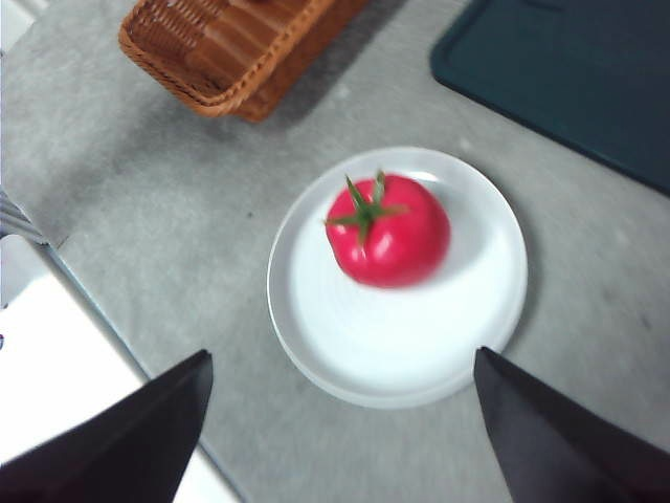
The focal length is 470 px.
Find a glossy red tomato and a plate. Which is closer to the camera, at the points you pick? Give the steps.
Glossy red tomato: pixel (387, 225), depth ≈ 28.7 cm
Plate: pixel (380, 348), depth ≈ 33.0 cm
Depths: 28.7 < 33.0
Answer: glossy red tomato
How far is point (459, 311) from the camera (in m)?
0.320
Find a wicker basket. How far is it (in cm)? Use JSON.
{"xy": [228, 57], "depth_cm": 47.4}
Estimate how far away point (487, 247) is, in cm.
32.6
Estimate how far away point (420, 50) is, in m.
0.407
